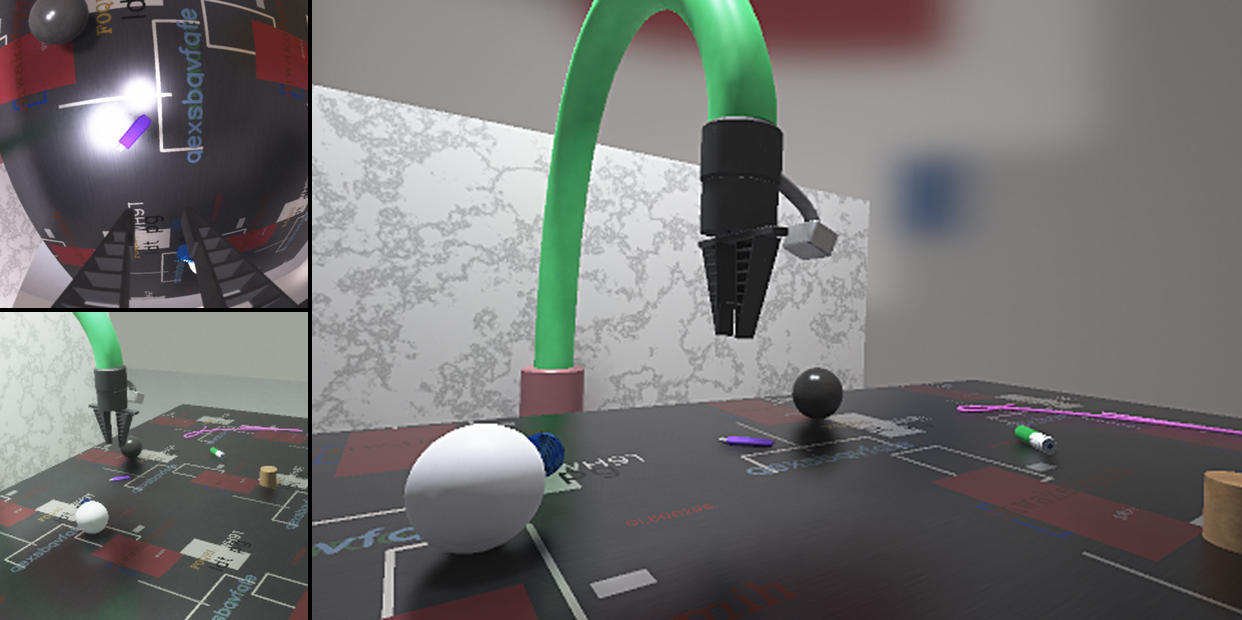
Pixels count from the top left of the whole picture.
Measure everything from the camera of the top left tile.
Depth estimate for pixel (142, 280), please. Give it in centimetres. approx. 30.9 cm
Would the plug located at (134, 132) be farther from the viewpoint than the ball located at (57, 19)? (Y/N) Y
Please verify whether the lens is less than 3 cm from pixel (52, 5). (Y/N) N
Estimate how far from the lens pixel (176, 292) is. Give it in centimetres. approx. 36.4 cm
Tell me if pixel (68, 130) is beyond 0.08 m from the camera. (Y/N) Y
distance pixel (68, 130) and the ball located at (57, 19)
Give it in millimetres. approx. 116 mm
